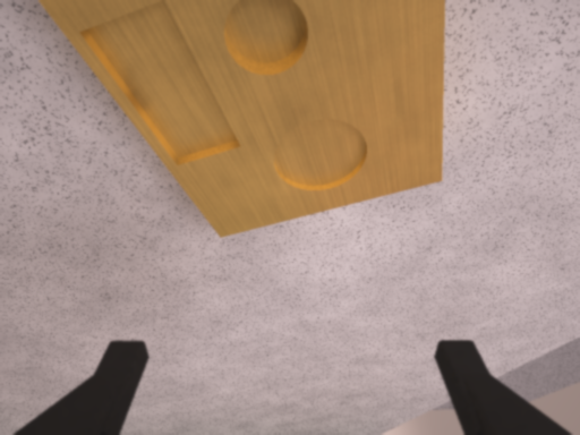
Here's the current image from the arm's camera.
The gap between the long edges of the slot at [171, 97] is 33mm.
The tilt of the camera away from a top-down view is 51°.
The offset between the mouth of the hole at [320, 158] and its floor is 4mm.
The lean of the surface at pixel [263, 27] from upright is 90°.
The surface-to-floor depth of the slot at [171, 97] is 6mm.
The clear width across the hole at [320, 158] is 46mm.
